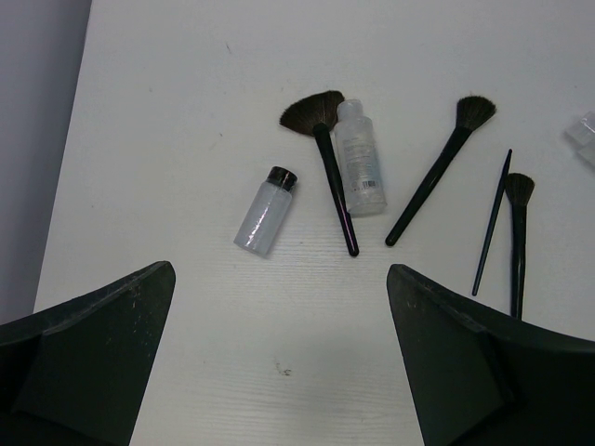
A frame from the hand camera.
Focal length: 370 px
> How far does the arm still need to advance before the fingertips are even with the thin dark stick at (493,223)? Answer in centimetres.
15.4 centimetres
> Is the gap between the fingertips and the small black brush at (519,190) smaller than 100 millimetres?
no
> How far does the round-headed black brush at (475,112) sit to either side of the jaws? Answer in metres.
0.196 metres to the right
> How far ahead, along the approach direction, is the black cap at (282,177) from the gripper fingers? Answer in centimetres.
19.1 centimetres
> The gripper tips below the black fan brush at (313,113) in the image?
yes
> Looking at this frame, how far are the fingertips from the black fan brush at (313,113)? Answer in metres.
0.294 metres
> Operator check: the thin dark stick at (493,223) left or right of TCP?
right
